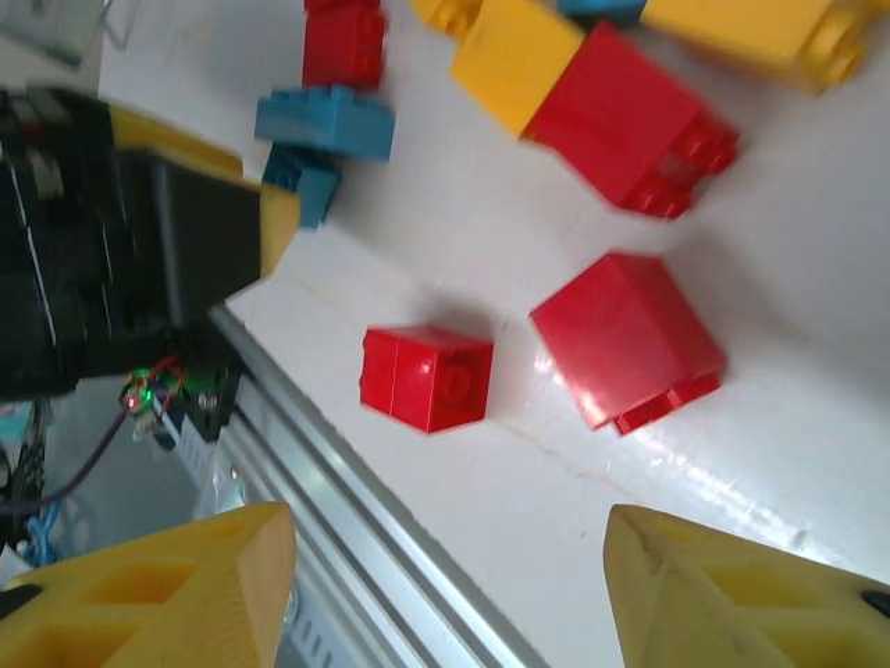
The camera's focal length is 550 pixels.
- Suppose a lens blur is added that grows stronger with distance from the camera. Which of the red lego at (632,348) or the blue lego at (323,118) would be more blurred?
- the blue lego
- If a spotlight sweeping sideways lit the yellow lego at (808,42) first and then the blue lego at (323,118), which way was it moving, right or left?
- left
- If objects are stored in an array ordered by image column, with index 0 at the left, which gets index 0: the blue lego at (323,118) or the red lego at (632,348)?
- the blue lego
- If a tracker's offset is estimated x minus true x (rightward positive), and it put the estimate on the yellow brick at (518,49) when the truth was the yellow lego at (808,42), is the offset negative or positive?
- negative
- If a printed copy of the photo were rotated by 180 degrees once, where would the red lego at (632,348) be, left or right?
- left
